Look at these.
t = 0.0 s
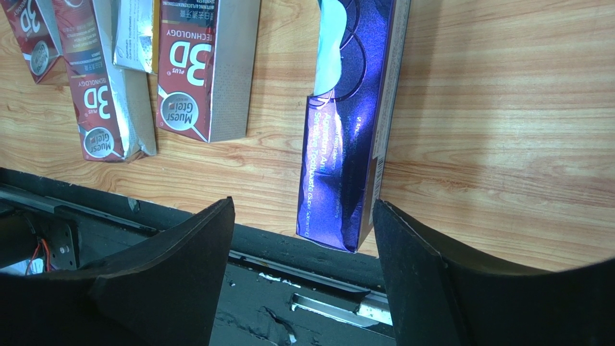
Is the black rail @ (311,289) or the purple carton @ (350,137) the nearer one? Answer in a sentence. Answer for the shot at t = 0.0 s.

The purple carton is nearer the lens.

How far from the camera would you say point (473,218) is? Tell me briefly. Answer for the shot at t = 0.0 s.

Looks like 0.185 m.

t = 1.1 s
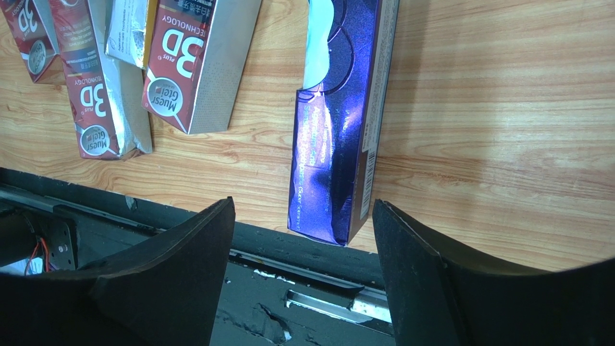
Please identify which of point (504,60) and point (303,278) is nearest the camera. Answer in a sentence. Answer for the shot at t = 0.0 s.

Point (504,60) is nearer.

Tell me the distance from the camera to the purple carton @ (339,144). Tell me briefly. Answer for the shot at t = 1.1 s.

Close to 0.161 m.

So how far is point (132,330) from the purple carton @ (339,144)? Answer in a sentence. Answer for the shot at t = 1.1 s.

The distance is about 0.120 m.

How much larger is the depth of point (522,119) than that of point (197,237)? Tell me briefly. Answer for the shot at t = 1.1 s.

Something like 0.062 m.

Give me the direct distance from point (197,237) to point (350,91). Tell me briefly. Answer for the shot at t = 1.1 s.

0.099 m or so.

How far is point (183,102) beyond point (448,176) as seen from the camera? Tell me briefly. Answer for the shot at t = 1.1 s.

Close to 0.032 m.

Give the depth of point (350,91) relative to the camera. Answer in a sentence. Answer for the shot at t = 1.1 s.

That's 0.153 m.

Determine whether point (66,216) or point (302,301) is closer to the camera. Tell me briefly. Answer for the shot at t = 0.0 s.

Looks like point (302,301).

